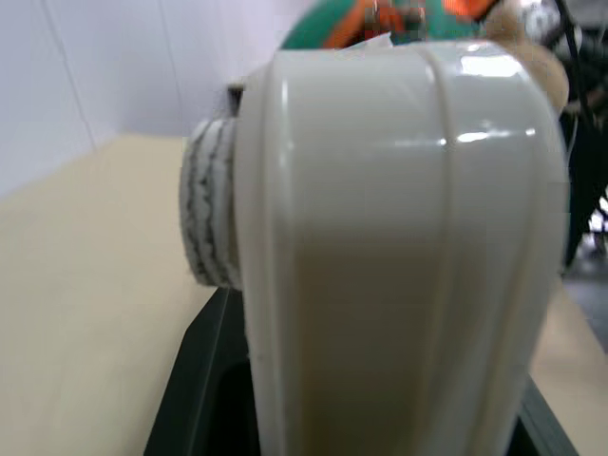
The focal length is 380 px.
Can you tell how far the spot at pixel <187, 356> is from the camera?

6.4 centimeters

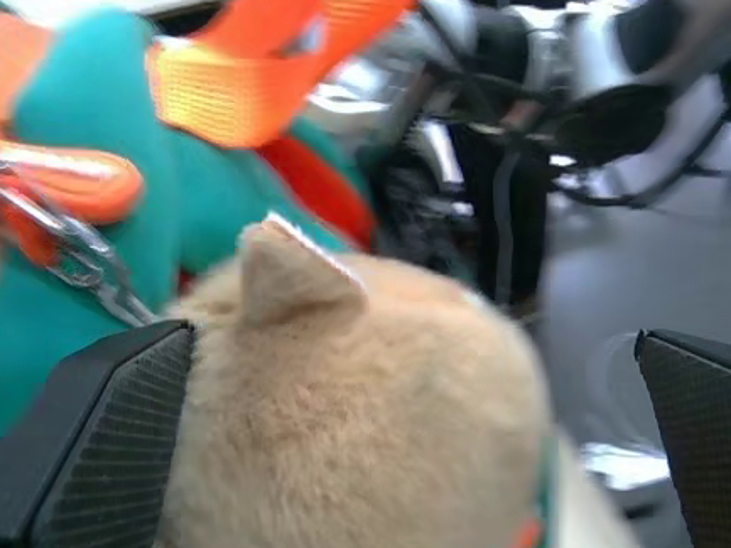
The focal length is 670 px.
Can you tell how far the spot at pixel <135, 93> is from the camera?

11.9 centimeters

